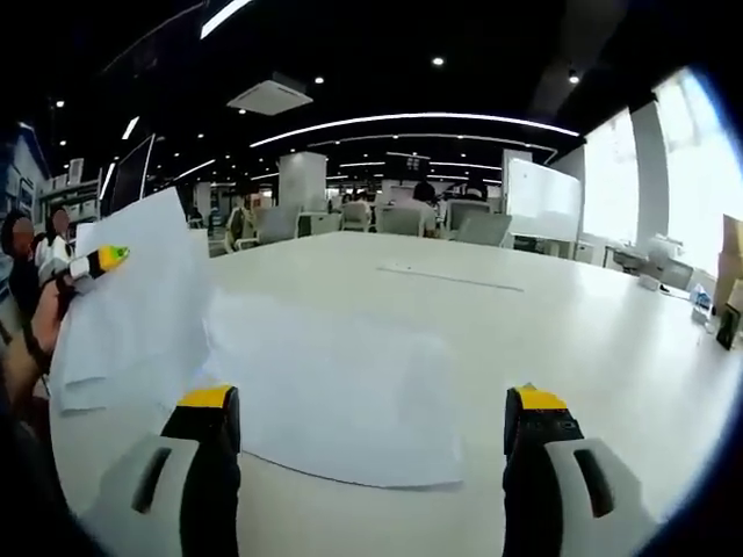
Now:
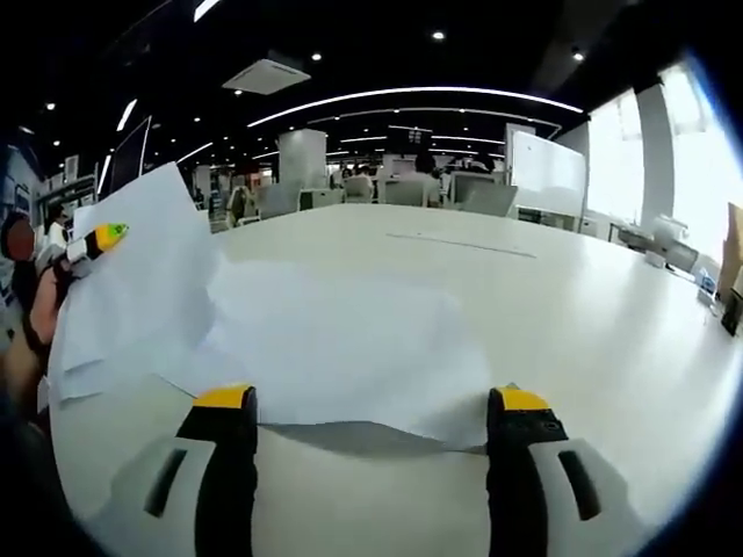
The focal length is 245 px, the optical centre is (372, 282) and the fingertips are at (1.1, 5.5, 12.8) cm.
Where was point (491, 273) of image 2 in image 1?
[484, 309]
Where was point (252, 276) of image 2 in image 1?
[243, 309]
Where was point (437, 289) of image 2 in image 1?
[426, 329]
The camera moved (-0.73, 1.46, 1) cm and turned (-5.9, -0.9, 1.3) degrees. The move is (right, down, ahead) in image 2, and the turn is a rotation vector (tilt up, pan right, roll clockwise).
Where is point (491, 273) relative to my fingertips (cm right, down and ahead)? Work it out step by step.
Same point in image 1: (484, 309)
Lens distortion: small
Corrected for the turn = (484, 309) rotated by (5.9, 0.9, -1.3) degrees = (488, 281)
Parallax in y = 281 − 273 = 8 px, too small to triangulate
Depth ≈ 29.9 cm
Right of the camera ≈ 15.9 cm
Down from the camera ≈ -1.2 cm
From the fingertips = (right, down, depth) − fingertips = (15.9, -1.2, 29.9) − (1.1, 5.5, 12.8) = (14.8, -6.7, 17.1) cm
Is that point where the fingertips would close? no
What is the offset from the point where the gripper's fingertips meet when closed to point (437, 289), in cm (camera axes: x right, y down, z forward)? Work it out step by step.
Same point in image 1: (426, 329)
Lens distortion: too large to triangulate
Depth ≈ 25.1 cm
Right of the camera ≈ 6.8 cm
Down from the camera ≈ 0.8 cm
From the fingertips = (right, down, depth) − fingertips = (6.8, 0.8, 25.1) − (1.1, 5.5, 12.8) = (5.7, -4.7, 12.3) cm
Is that point where the fingertips would close? no
